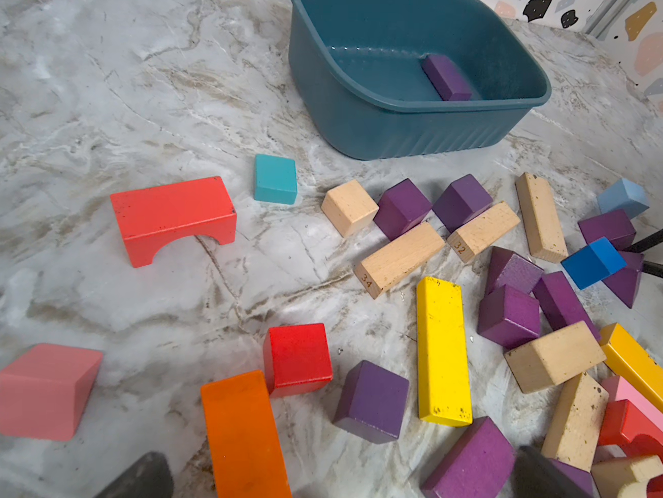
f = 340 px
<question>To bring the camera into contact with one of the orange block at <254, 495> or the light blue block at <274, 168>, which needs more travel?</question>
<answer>The light blue block.</answer>
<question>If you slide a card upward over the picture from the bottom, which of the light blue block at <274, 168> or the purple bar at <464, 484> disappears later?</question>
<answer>The light blue block.</answer>
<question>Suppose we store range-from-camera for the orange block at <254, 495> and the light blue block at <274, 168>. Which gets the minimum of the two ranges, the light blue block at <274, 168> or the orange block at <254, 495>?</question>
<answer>The orange block.</answer>
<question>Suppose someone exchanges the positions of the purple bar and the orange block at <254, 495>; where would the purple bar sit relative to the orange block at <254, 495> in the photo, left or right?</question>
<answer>Left.</answer>
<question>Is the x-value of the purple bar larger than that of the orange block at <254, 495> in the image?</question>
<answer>Yes.</answer>
